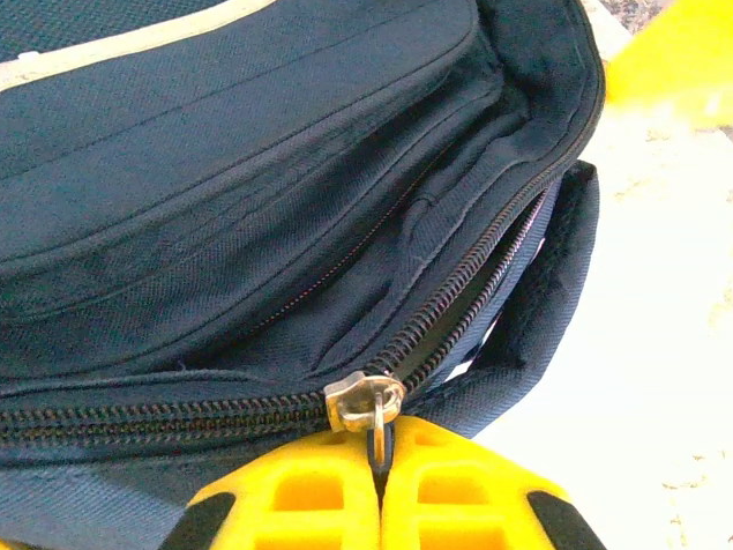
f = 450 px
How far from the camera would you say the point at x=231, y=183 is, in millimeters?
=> 132
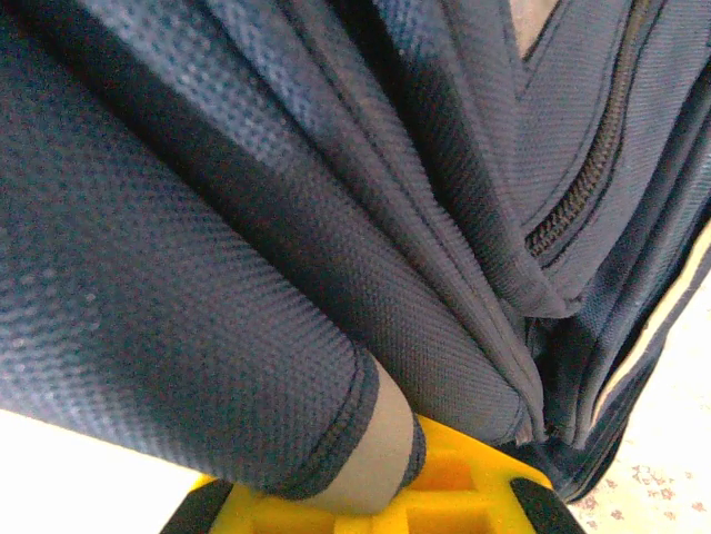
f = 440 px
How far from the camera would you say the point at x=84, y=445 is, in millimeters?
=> 112
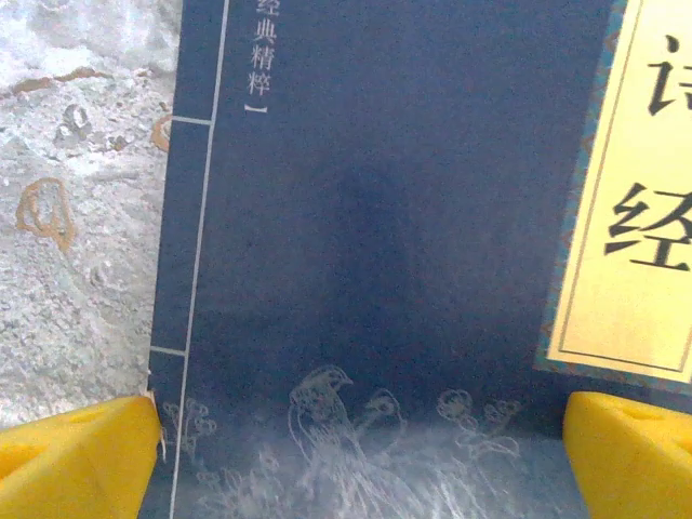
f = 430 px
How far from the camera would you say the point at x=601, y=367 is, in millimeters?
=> 91
